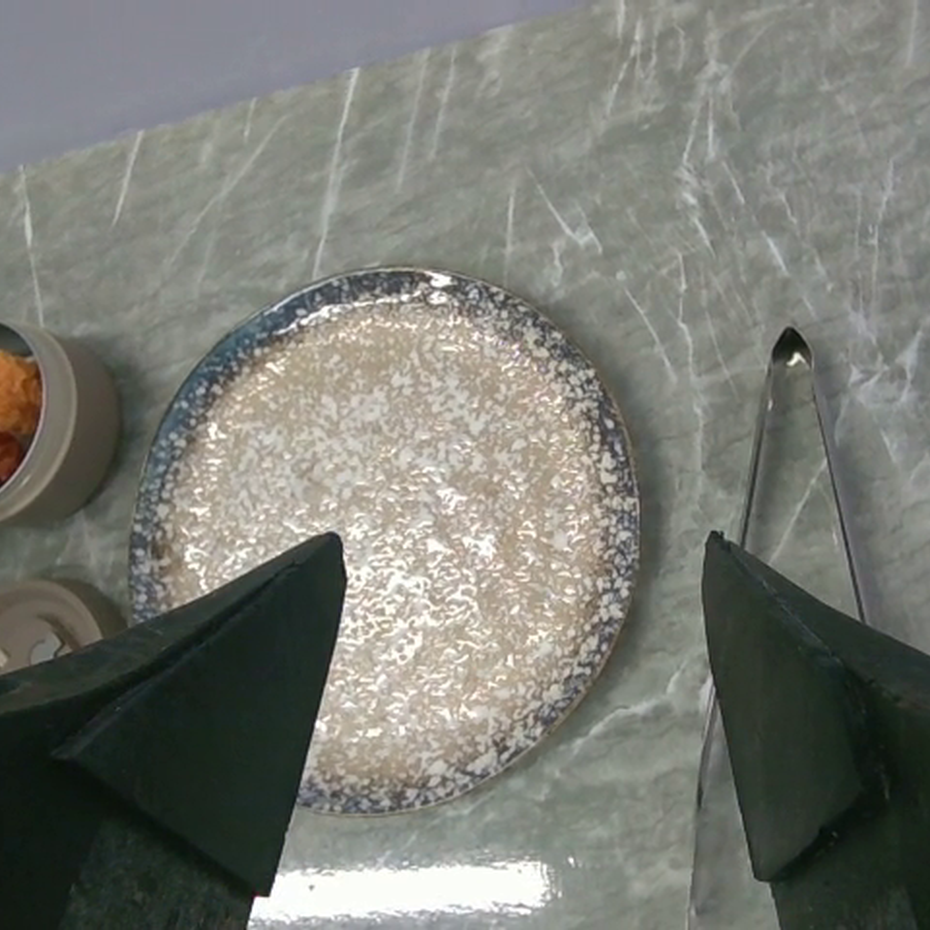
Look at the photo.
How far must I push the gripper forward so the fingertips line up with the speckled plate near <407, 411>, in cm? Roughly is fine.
~19 cm
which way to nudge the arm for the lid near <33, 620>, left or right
left
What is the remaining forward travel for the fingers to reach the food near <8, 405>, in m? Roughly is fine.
~0.19 m
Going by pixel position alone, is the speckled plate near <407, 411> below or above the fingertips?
above
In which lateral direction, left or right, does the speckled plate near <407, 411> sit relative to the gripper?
left
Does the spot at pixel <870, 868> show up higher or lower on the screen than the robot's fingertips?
lower
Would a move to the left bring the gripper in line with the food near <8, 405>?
yep
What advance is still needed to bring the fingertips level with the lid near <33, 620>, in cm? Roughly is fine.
~12 cm
